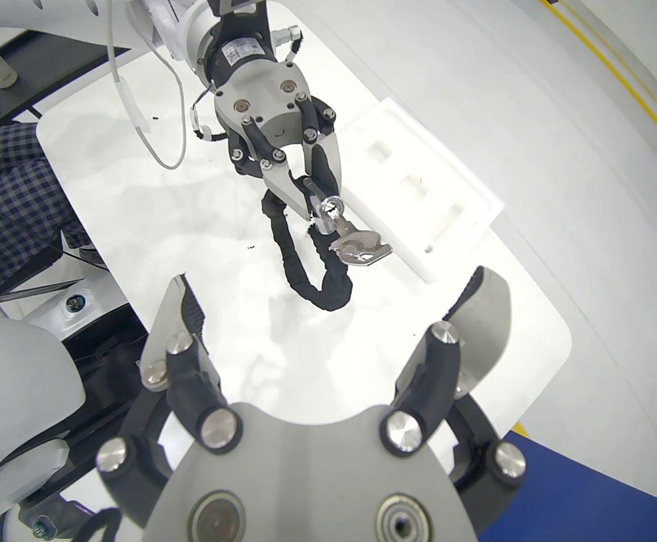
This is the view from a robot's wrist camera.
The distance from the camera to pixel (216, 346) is 39.0cm.
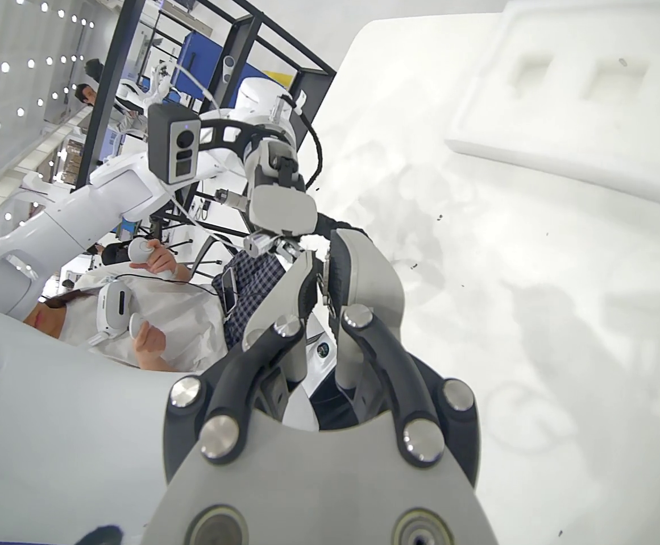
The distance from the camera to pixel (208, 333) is 87.5cm.
